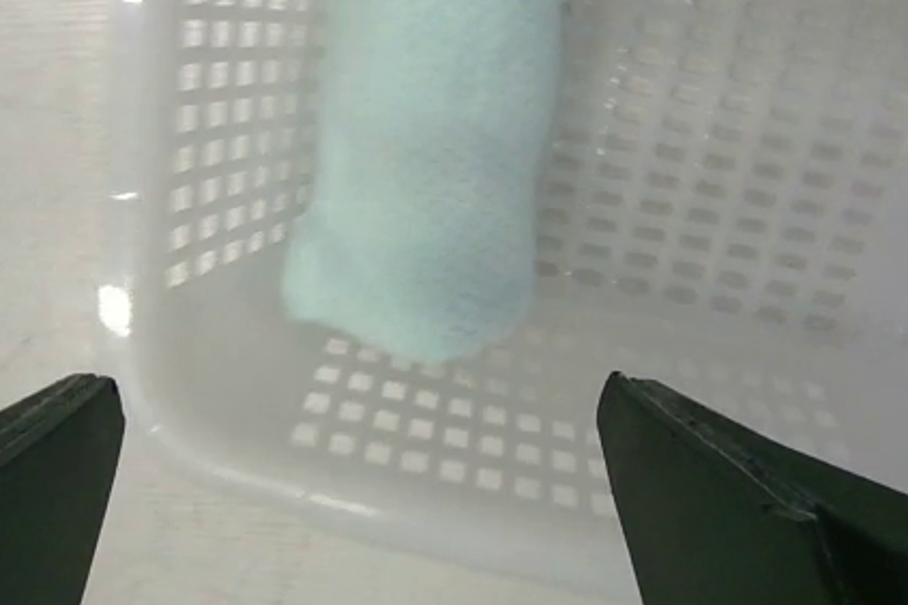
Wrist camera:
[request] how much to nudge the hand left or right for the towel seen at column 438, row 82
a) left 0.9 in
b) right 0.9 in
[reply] b)
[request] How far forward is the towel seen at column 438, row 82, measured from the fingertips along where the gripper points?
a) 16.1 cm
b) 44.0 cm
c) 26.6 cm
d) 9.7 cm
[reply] d)
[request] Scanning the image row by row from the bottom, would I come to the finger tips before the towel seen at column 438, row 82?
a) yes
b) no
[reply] a)
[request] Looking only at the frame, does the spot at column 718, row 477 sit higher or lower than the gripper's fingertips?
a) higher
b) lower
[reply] b)
